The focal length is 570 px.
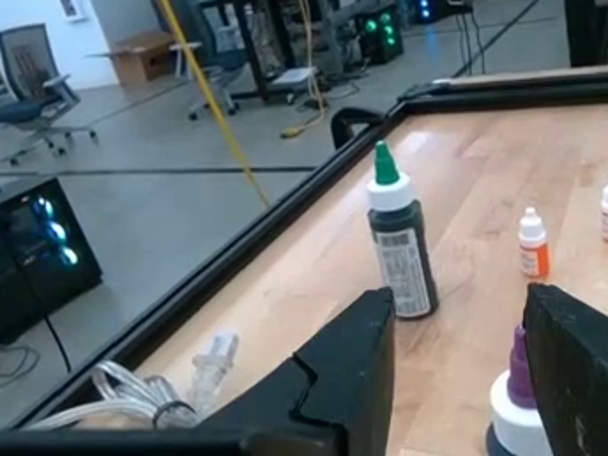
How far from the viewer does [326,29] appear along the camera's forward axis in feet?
13.54

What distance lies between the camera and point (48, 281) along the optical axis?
94.65 inches

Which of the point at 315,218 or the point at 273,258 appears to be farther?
the point at 315,218

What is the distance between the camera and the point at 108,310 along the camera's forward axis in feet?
7.48

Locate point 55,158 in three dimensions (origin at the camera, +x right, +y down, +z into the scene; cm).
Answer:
(-181.0, -52.7, 457.8)

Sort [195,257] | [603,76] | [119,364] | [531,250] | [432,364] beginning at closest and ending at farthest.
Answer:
1. [432,364]
2. [531,250]
3. [119,364]
4. [603,76]
5. [195,257]

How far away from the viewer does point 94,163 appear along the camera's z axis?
4.16 m

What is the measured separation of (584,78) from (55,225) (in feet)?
7.09

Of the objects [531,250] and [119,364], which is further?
[119,364]

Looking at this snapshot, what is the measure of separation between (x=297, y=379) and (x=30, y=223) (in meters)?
2.48

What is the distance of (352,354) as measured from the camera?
76 millimetres

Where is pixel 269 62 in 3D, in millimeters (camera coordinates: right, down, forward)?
(-248, -1254, 4382)

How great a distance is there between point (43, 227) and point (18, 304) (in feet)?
0.98

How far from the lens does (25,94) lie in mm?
4898

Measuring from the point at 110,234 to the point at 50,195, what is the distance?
0.59 meters

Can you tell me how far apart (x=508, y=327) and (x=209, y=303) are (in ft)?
0.78

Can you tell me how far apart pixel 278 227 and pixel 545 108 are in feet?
1.24

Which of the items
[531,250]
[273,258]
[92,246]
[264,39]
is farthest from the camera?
[264,39]

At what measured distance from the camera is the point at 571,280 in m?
0.37

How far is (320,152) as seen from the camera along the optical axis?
3.18 meters

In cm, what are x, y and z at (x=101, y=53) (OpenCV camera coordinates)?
(-181.5, -159.7, 550.9)

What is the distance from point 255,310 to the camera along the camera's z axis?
0.45m

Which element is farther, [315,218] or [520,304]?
[315,218]
